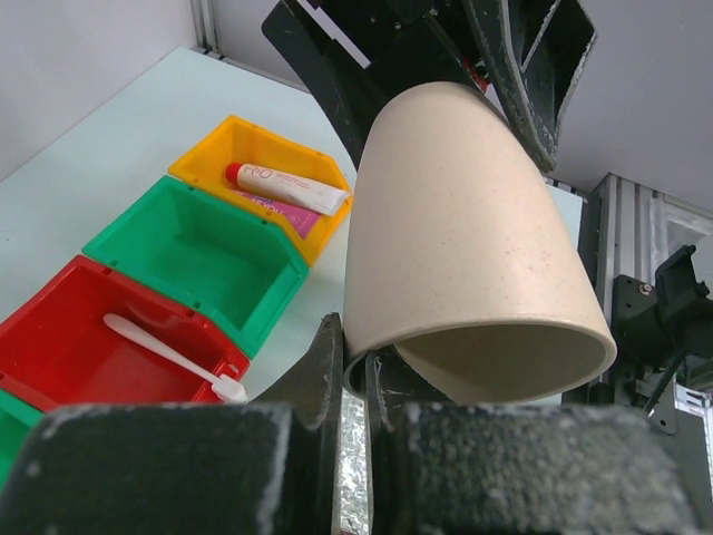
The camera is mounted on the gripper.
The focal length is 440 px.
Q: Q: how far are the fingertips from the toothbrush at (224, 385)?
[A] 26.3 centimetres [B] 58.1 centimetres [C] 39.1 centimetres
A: A
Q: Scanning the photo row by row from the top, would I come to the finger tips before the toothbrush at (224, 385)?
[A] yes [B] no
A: A
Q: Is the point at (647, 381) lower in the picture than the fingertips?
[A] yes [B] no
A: A
